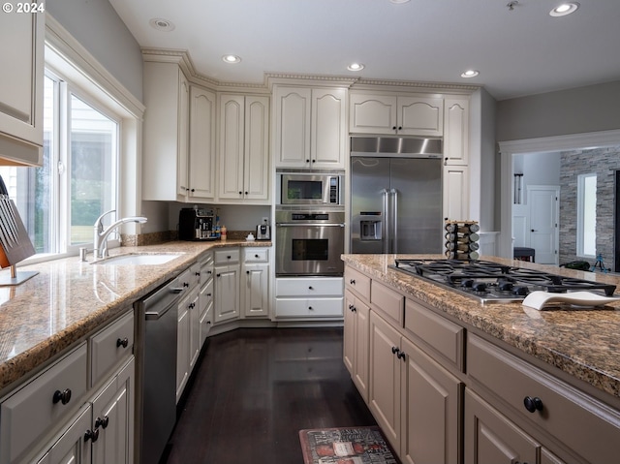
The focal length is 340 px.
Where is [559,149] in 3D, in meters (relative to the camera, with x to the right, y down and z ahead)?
(2.80, -0.92, 3.80)

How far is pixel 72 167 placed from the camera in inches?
87.4

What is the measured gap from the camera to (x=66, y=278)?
140cm

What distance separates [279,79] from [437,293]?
3.06 metres

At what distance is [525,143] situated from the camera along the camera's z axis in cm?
394

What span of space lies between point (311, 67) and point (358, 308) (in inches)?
96.9

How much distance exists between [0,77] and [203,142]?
270 centimetres

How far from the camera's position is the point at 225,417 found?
1966 mm

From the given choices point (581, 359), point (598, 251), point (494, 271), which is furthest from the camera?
point (598, 251)

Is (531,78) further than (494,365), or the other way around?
(531,78)

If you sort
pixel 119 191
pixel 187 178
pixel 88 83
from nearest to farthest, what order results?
pixel 88 83, pixel 119 191, pixel 187 178

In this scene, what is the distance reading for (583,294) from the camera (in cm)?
97

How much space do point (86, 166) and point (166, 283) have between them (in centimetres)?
143

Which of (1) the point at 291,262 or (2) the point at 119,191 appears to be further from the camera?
(1) the point at 291,262

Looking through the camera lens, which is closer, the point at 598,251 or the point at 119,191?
the point at 119,191

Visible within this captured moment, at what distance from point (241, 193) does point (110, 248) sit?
58.2 inches

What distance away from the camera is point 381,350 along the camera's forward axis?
1.69 metres

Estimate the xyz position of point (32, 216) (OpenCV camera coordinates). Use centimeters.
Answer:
(-152, -9, 186)

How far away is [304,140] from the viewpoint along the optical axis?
3.57 metres

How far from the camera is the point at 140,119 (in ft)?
9.78

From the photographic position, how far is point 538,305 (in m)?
0.92

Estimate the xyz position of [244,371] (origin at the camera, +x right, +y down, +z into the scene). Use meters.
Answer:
(-0.49, 1.05, 2.56)

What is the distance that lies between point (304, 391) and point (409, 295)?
4.25 ft
